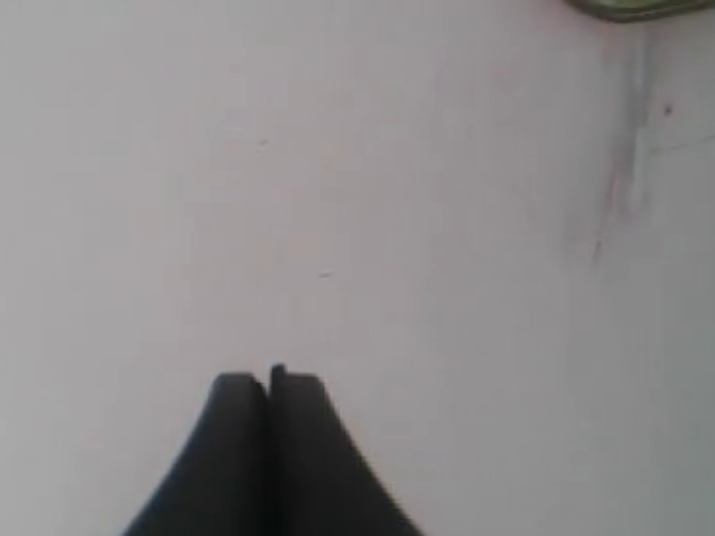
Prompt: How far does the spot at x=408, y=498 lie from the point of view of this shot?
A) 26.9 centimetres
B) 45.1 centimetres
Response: A) 26.9 centimetres

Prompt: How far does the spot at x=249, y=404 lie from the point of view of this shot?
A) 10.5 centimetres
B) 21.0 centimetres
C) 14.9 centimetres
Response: A) 10.5 centimetres

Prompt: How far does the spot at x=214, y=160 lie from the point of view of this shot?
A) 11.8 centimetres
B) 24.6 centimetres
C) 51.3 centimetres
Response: B) 24.6 centimetres

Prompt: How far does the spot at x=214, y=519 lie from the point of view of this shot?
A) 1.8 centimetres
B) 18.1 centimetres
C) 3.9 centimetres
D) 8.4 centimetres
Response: D) 8.4 centimetres

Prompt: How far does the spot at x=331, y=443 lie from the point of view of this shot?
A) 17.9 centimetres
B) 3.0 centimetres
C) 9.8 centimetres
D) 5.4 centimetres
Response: C) 9.8 centimetres

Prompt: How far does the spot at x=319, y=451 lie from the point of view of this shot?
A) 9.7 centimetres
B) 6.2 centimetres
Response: A) 9.7 centimetres

